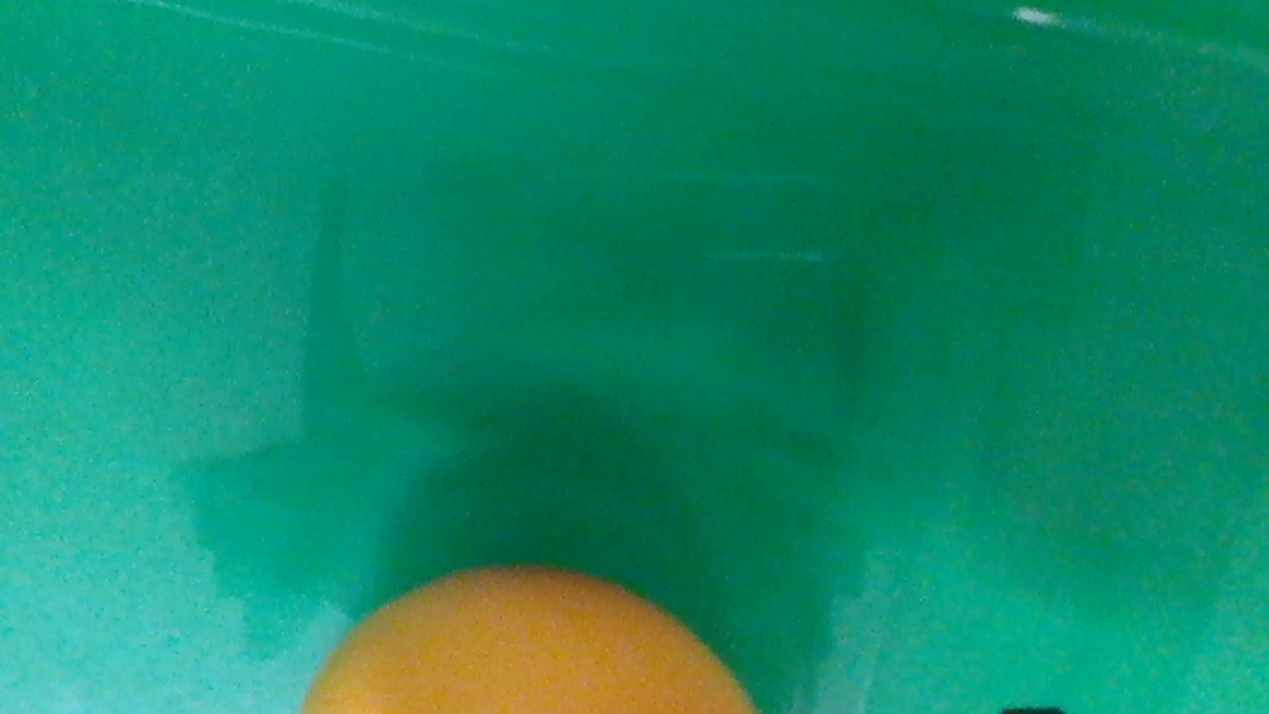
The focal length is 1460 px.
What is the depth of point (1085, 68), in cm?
18.9
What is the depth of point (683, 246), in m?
0.191
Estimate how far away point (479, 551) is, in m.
0.192
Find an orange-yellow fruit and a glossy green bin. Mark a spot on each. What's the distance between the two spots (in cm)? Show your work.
Orange-yellow fruit: at (496, 674), depth ≈ 15.0 cm
Glossy green bin: at (373, 114), depth ≈ 19.2 cm
Gap in the image plane ≈ 6.2 cm
Depth gap = 19.2 - 15.0 = 4.2 cm
Straight-line distance = √(gap in the image plane² + depth gap²) = √(6.2² + 4.2²) = 7.5 cm
